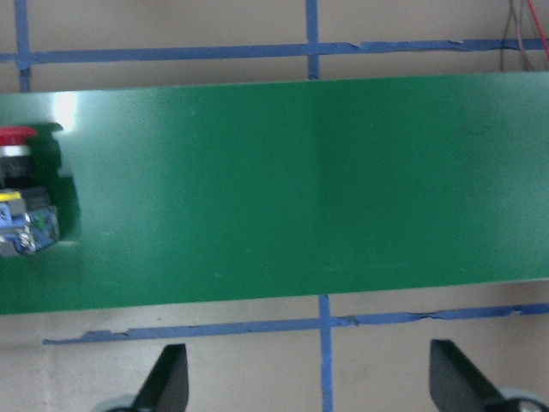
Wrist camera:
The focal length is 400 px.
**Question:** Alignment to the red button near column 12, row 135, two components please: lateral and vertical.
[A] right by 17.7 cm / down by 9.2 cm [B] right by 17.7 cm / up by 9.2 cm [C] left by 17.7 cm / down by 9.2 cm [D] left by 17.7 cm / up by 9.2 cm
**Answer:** [D] left by 17.7 cm / up by 9.2 cm

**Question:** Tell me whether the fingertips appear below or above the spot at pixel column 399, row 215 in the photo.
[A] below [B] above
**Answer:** [A] below

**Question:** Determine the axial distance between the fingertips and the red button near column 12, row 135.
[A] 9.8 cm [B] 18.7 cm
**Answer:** [A] 9.8 cm

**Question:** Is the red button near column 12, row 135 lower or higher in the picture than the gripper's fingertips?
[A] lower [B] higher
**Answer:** [B] higher

